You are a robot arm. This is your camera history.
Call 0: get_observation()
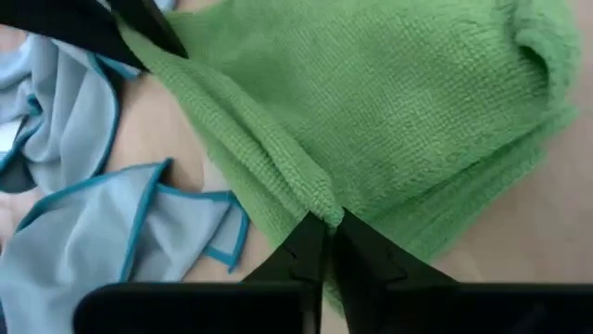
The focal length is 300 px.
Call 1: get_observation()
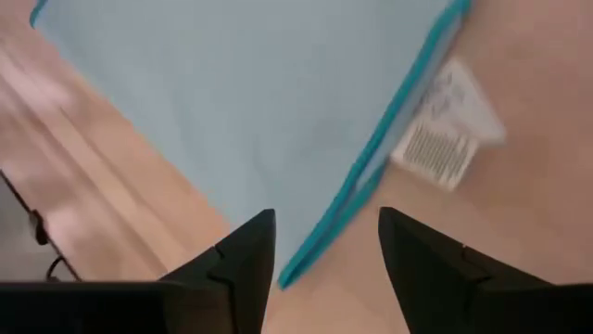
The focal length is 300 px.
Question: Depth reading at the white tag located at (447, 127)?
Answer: about 5.7 in

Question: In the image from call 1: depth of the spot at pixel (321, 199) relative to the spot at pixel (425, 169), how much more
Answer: about 1.4 in

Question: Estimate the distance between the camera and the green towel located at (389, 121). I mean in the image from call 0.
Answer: about 4.4 in

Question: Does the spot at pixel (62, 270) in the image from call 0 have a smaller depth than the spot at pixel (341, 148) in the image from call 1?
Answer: no

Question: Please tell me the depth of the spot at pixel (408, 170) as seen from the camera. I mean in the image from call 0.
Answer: about 4.3 in

